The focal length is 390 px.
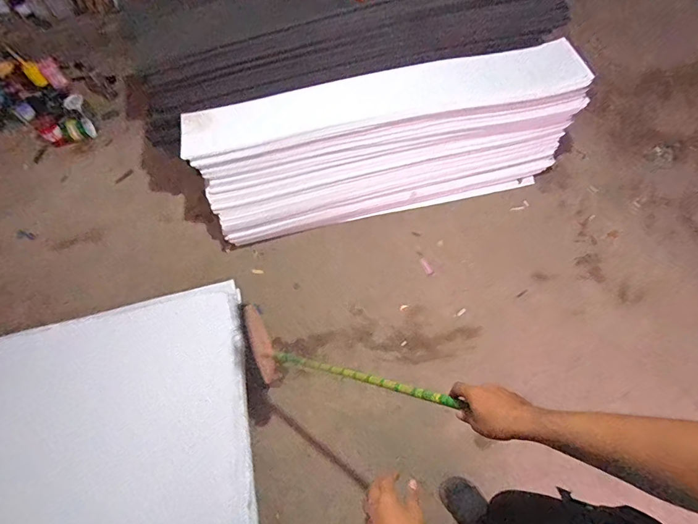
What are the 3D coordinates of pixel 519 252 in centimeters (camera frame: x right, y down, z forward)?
(69.4, -3.9, 158.4)

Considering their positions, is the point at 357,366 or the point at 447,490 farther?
the point at 357,366

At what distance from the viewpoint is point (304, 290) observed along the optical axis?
5.339ft

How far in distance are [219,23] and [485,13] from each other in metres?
1.308

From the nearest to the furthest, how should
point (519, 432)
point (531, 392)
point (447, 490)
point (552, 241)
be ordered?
point (519, 432) < point (447, 490) < point (531, 392) < point (552, 241)

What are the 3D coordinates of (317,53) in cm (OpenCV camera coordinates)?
(-13.9, -91.3, 170.8)

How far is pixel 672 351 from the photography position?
1430 mm

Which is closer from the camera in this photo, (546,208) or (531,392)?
(531,392)

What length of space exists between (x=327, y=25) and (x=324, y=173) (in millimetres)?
604

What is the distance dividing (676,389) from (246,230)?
5.635ft

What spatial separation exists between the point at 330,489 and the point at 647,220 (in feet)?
5.112

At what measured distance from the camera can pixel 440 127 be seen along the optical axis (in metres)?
1.530

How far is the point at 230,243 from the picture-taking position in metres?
1.743

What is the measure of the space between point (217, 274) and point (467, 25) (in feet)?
4.502

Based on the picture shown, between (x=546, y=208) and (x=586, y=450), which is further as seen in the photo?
(x=546, y=208)

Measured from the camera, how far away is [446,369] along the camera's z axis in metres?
1.430

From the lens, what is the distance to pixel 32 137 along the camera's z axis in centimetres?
203.6

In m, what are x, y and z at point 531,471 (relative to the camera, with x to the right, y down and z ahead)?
(0.563, 0.645, 1.202)

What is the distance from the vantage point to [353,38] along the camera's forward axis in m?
1.578

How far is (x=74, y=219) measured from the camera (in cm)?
193.4

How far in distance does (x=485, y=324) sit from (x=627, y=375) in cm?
53.3

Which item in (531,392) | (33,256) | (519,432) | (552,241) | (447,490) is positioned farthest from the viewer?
(33,256)

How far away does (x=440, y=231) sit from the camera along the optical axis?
5.458 ft
